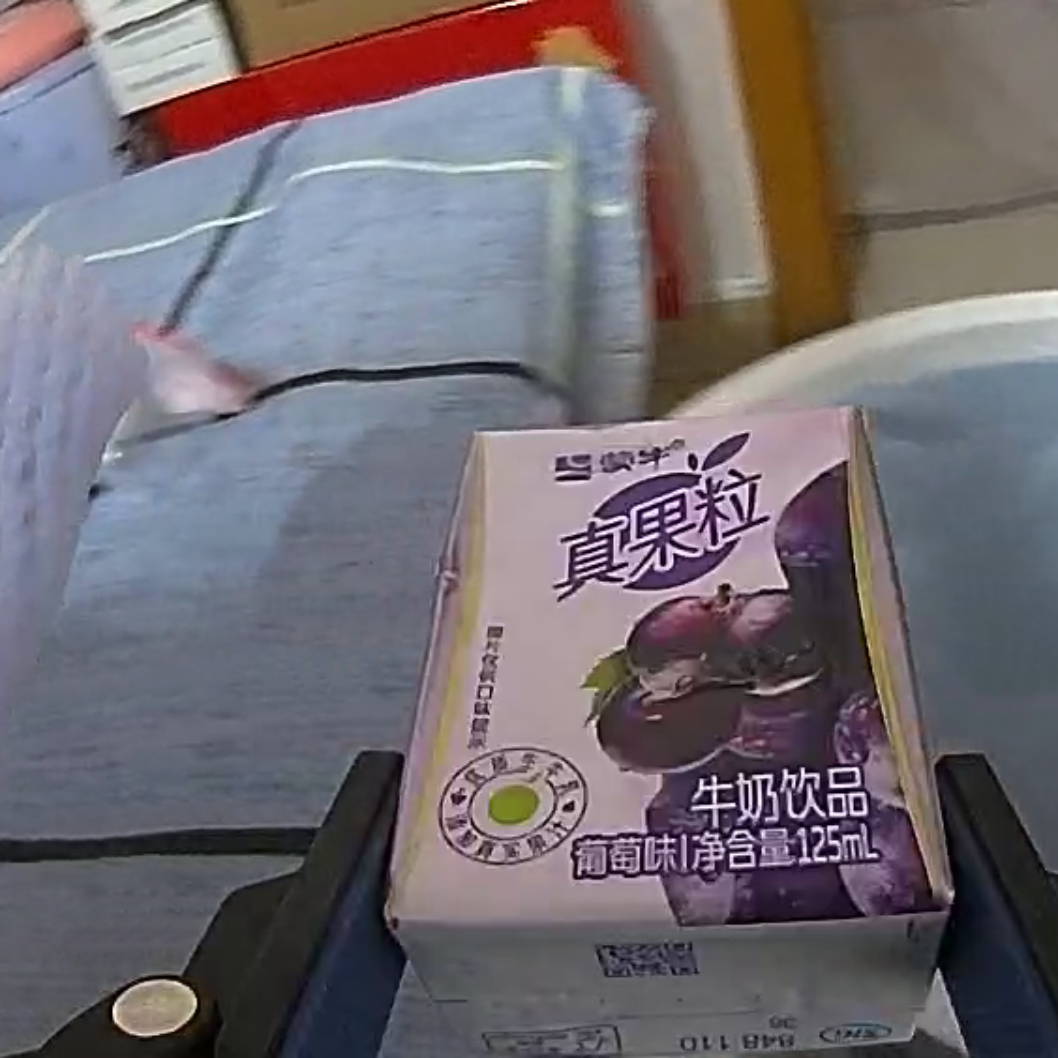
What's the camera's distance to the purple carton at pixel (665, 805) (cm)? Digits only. 10.3
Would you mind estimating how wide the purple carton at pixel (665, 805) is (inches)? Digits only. 2.0
